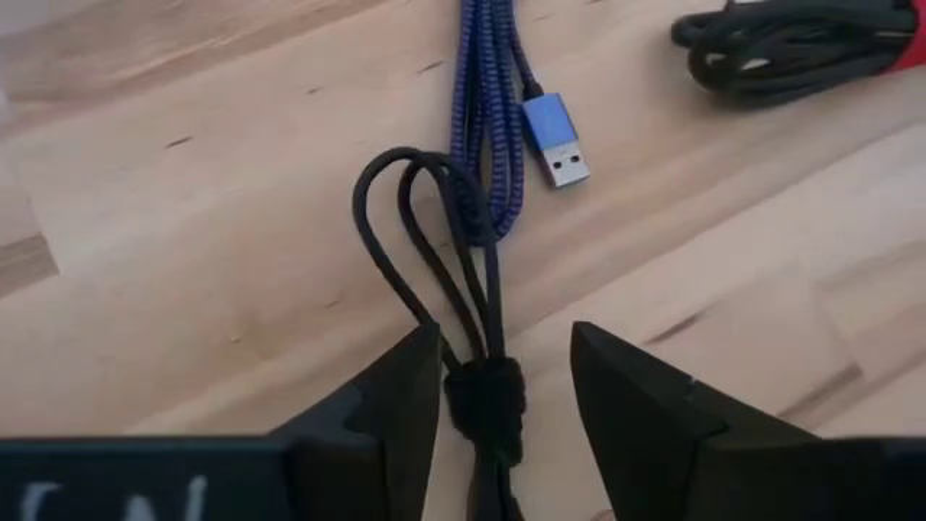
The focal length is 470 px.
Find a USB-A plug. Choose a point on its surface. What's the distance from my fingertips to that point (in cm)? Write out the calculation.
Where the fingertips would meet: pixel (510, 347), depth ≈ 11.0 cm
USB-A plug: pixel (554, 136), depth ≈ 15.5 cm
Forward = object depth - fingertip depth = 15.5 - 11.0 = 4.5 cm
Right of the fingertips ≈ 1.9 cm
Down from the fingertips ≈ -6.2 cm
Total distance = sqrt(forward^2 + right^2 + down^2) = sqrt(4.5^2 + 1.9^2 + (-6.2)^2) = 7.9 cm
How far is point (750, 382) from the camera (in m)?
0.155
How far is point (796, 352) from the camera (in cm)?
15.9
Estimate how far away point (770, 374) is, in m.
0.156
